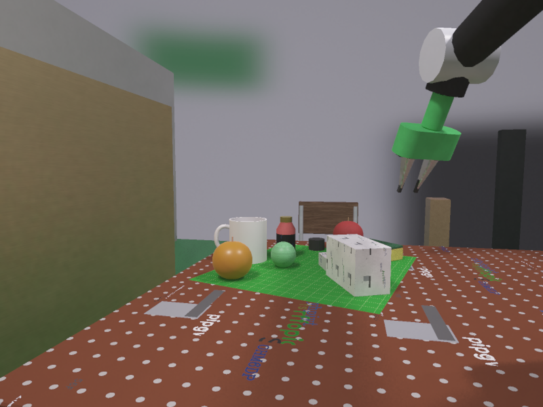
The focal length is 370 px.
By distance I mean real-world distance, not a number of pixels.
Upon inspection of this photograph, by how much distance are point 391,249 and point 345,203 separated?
5.753 feet

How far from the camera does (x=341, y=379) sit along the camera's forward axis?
0.39 metres

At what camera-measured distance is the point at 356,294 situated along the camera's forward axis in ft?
2.10

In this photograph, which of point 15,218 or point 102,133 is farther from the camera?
point 102,133

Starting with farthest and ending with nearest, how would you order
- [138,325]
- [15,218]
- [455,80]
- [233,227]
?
[233,227] > [455,80] > [15,218] > [138,325]

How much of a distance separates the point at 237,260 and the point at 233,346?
260 mm

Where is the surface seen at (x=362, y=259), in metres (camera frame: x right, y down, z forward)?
(0.156, 0.096, 0.636)

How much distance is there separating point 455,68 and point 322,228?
2.01 meters

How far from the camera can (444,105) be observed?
0.76m

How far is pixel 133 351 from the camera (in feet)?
1.46

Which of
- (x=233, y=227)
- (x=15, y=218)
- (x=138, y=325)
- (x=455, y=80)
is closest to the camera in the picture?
(x=138, y=325)

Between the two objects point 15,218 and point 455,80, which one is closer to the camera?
point 15,218

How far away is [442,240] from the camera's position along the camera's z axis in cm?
224.0

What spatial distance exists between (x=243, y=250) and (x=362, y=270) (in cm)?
22.8

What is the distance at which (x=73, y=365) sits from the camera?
413 millimetres

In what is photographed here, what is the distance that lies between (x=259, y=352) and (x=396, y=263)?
526 mm

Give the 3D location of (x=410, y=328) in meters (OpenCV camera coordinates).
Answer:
(0.192, 0.172, 0.512)

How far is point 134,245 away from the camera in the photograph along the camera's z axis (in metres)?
1.02

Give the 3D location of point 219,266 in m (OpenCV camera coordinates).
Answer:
(-0.100, 0.120, 0.714)

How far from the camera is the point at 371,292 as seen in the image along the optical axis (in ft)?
2.12

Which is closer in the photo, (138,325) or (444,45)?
(138,325)

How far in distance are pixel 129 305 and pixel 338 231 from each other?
58.6 cm

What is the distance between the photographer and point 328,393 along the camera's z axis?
0.36 metres
